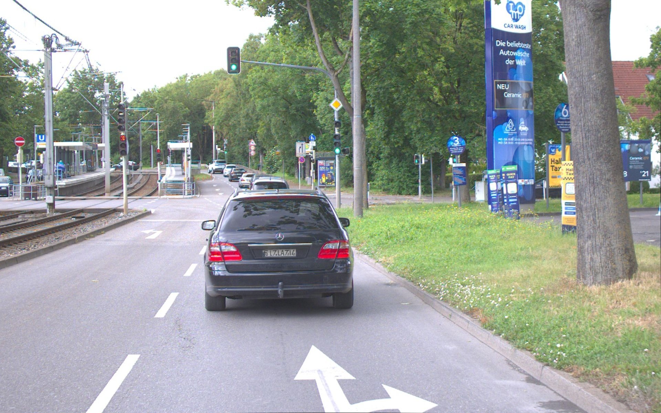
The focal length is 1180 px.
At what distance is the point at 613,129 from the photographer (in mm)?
12746

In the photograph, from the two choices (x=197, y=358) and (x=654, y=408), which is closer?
(x=654, y=408)

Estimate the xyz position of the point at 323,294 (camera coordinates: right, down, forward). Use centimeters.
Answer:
(-5, 100, 1296)

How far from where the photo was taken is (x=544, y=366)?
30.5ft

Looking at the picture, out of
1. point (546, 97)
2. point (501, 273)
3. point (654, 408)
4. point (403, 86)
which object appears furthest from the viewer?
point (403, 86)

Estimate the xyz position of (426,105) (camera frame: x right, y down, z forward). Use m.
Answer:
(3.82, -3.77, 46.23)

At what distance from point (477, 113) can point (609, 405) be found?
39514 mm

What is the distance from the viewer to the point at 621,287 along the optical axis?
12625 millimetres

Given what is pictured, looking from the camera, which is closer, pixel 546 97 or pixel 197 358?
pixel 197 358

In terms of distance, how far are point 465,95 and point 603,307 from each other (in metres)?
41.5

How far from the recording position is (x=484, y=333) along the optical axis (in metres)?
11.8

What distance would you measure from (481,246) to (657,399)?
13.5 meters

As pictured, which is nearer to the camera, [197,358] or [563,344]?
[563,344]

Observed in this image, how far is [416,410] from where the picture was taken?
8153 mm

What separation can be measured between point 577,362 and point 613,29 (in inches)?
197

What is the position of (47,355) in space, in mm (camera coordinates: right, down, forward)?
(-2565, 1385, 10764)

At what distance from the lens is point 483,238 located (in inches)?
853

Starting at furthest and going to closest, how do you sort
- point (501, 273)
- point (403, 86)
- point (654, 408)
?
1. point (403, 86)
2. point (501, 273)
3. point (654, 408)

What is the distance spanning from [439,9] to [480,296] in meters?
26.4

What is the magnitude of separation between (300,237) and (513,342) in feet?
10.5

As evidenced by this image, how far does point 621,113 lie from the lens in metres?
12.8

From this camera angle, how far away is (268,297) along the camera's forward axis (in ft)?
42.6

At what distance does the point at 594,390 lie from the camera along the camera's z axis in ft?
26.9
